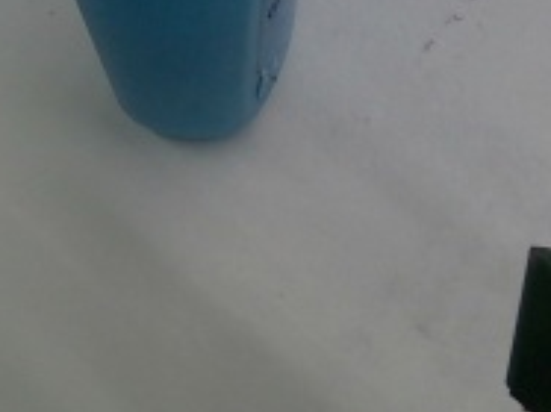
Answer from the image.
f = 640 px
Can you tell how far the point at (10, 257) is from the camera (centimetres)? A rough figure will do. 17 centimetres.
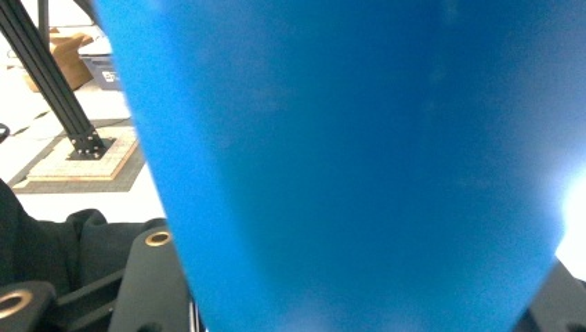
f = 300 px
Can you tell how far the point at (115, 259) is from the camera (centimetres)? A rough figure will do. 34 centimetres.
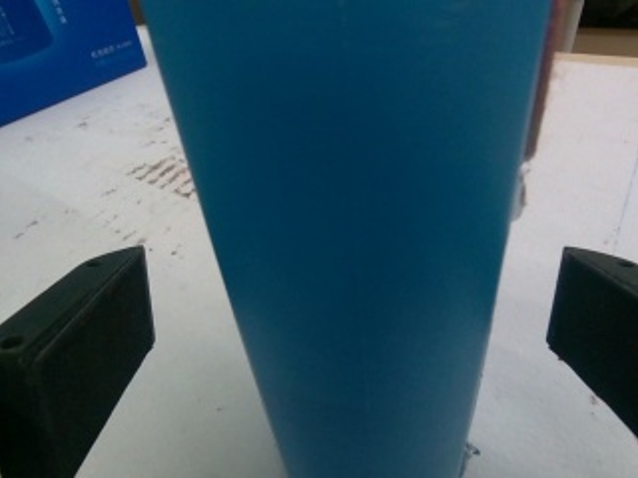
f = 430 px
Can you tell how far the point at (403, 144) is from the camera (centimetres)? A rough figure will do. 4 centimetres.
